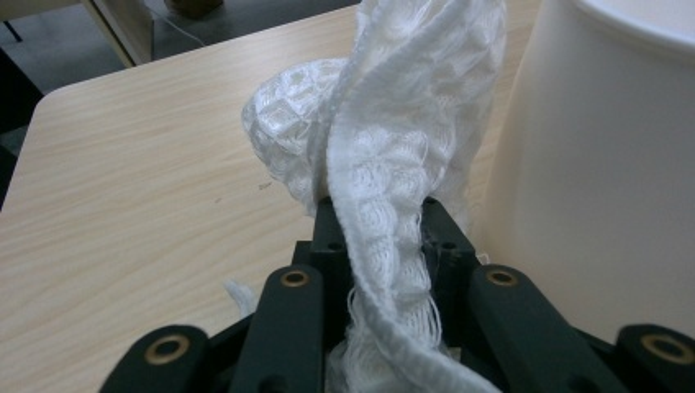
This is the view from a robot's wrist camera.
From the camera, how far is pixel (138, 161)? Around 275 mm.
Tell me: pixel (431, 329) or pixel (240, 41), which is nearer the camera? Pretty sure it's pixel (431, 329).
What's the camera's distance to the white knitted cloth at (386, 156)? Estimated at 93 mm.
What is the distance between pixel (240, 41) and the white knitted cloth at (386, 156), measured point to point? Approximately 333 mm.
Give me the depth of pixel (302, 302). Somewhere near 65 mm.
